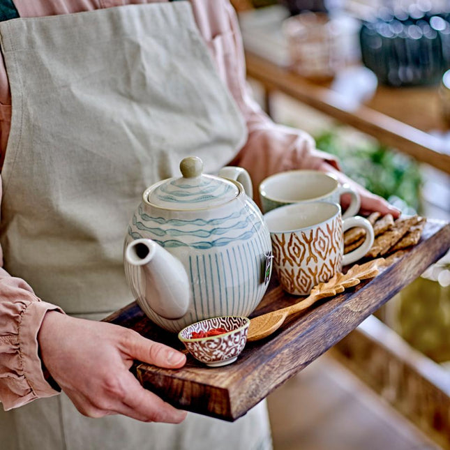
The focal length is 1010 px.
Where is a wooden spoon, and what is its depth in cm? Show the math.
Location: (317, 293)
Endpoints: (247, 335), (384, 259)
Apparent span = √((384 − 247)² + (335 − 259)²) = 157 px
Physical span ≈ 16.6 cm
Distance = focal length × physical span ÷ apparent span = 1010 × 16.6 ÷ 157 = 106.8 cm
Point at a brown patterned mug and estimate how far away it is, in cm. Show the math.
Location: (312, 243)
Endpoints: (274, 261), (363, 218)
Apparent span = √((363 − 274)² + (261 − 218)²) = 99 px
Physical span ≈ 10.8 cm
Distance = focal length × physical span ÷ apparent span = 1010 × 10.8 ÷ 99 = 110.2 cm
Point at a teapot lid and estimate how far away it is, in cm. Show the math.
Location: (192, 189)
Endpoints: (146, 192), (237, 185)
Apparent span = √((237 − 146)² + (192 − 185)²) = 91 px
Physical span ≈ 9.2 cm
Distance = focal length × physical span ÷ apparent span = 1010 × 9.2 ÷ 91 = 102.1 cm
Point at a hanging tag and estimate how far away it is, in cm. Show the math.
Location: (268, 266)
Endpoints: (266, 284), (269, 251)
Apparent span = √((269 − 266)² + (284 − 251)²) = 33 px
Physical span ≈ 3.4 cm
Distance = focal length × physical span ÷ apparent span = 1010 × 3.4 ÷ 33 = 104.1 cm
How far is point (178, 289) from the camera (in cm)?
98.8
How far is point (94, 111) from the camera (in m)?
1.158
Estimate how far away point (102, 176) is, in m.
1.174
